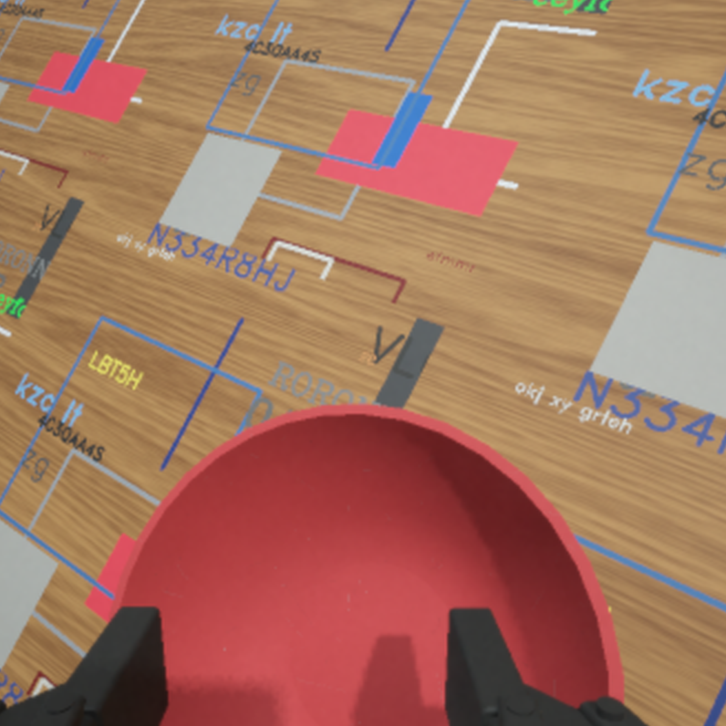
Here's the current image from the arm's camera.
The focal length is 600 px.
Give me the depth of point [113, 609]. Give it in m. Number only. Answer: 0.166
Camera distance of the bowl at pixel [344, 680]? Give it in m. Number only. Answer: 0.178
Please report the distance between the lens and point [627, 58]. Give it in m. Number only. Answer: 0.235
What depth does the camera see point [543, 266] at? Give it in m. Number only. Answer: 0.215
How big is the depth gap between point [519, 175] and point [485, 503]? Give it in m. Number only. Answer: 0.068
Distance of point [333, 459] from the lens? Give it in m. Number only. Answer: 0.183
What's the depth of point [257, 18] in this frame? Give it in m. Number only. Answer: 0.308
